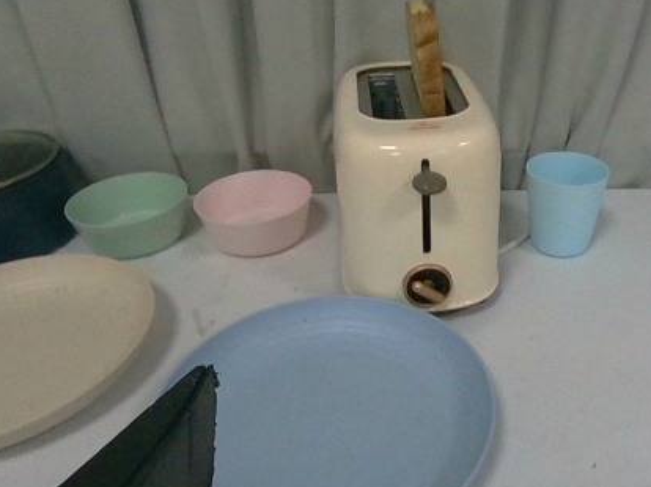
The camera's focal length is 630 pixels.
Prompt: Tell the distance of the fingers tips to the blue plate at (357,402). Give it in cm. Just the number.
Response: 35.5

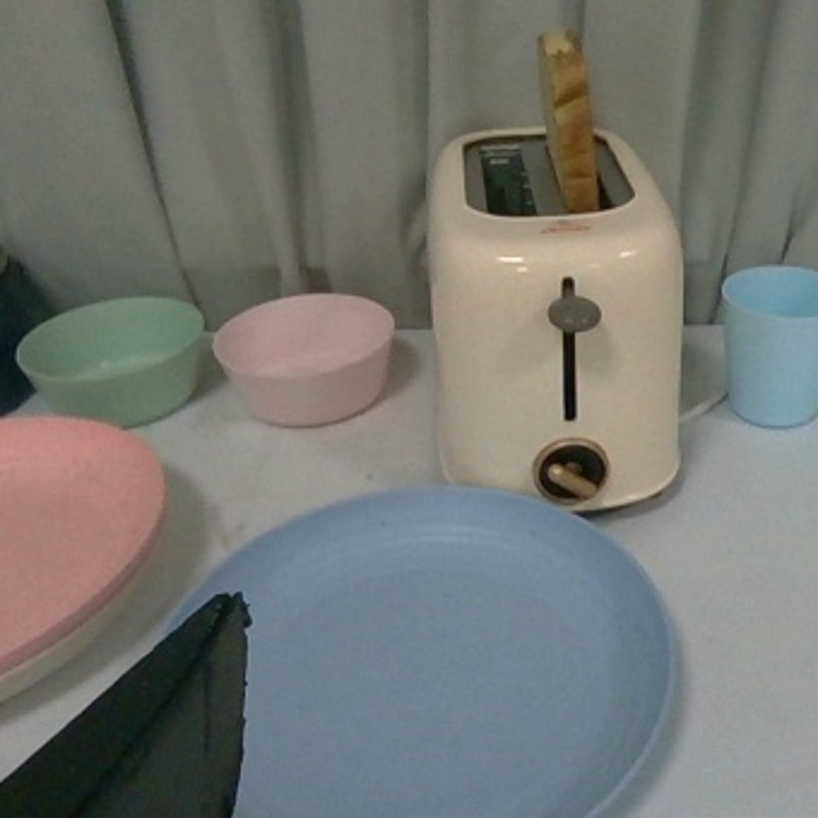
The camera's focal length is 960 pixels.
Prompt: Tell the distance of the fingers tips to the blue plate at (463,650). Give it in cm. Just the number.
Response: 35.5

